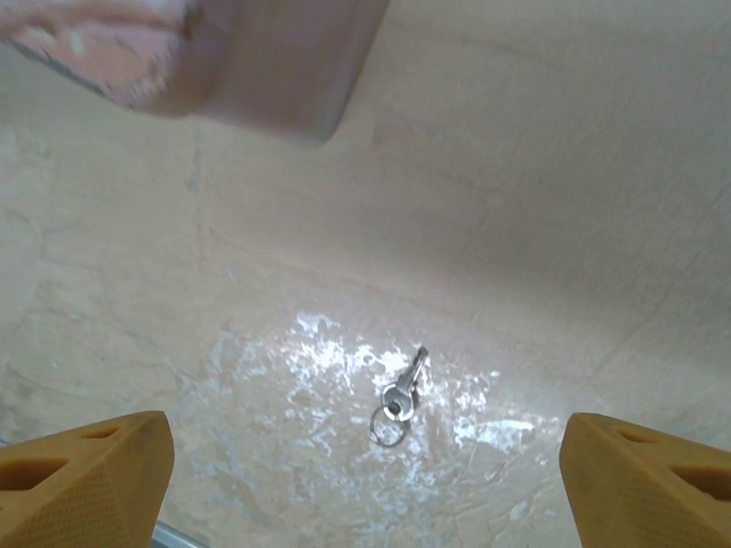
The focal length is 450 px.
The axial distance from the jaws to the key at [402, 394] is 0.065 m.
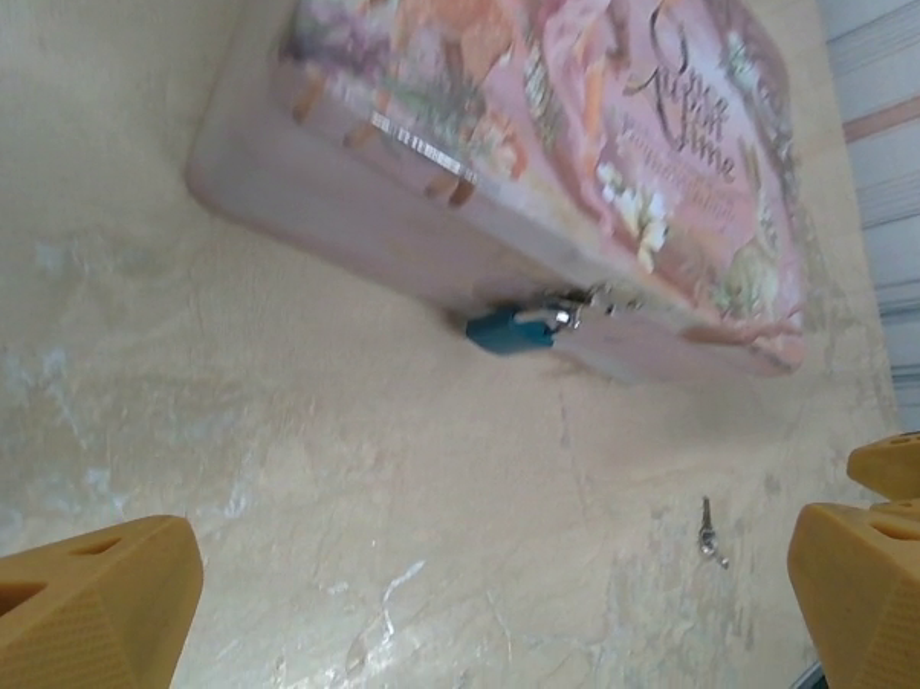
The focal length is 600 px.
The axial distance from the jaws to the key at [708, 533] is 0.185 m.
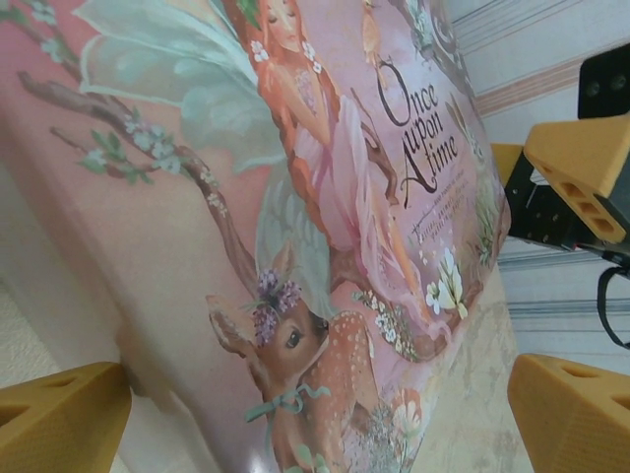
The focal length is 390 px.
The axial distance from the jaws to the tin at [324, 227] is 0.030 m.
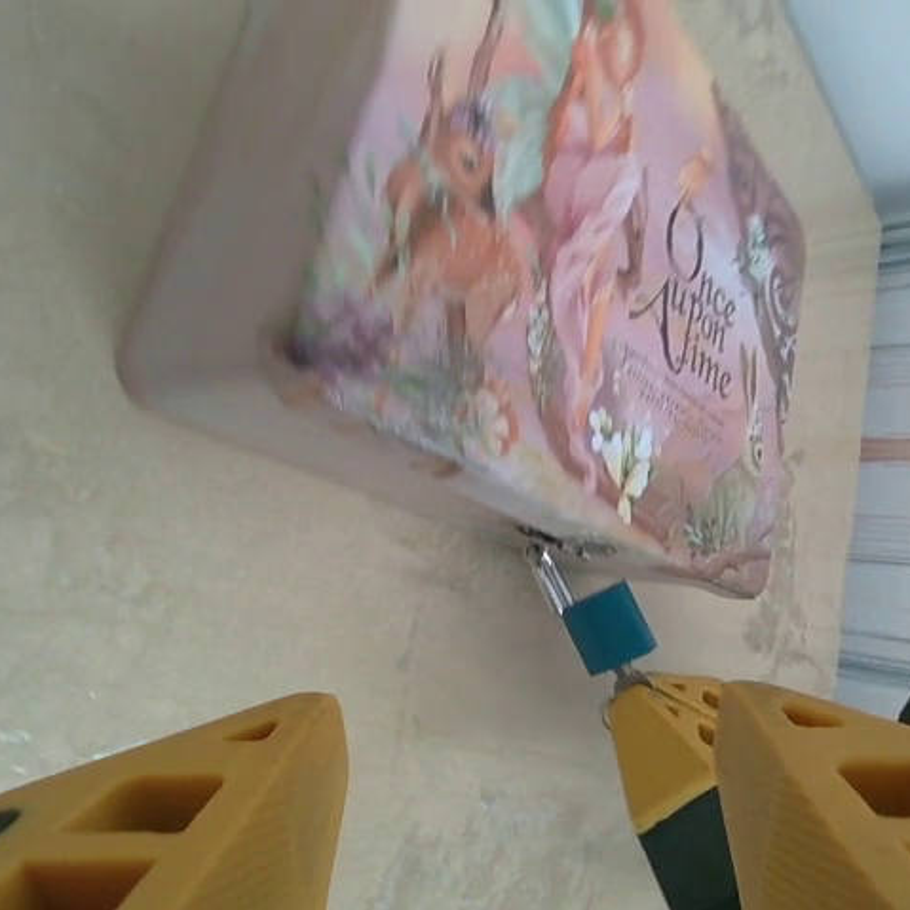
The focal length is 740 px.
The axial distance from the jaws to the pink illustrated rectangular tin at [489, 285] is 0.109 m.
